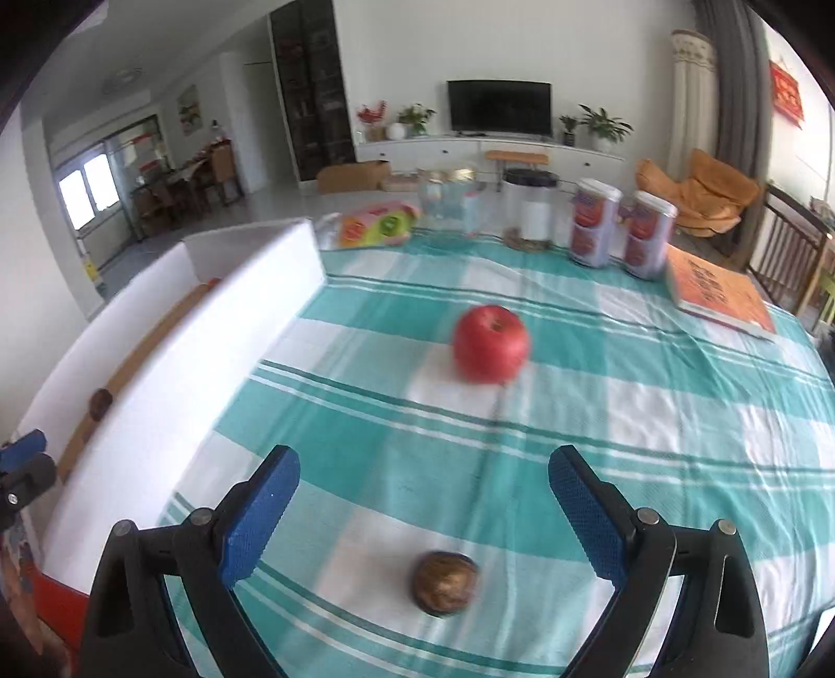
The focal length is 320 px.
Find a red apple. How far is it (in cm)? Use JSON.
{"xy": [491, 343], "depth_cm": 24.6}
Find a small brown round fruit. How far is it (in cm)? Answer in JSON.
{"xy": [445, 583], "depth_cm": 14.4}
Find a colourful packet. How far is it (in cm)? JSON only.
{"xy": [377, 226], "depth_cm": 47.2}
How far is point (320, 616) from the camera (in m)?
0.15
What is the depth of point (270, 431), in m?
0.26
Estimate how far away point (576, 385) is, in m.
0.27
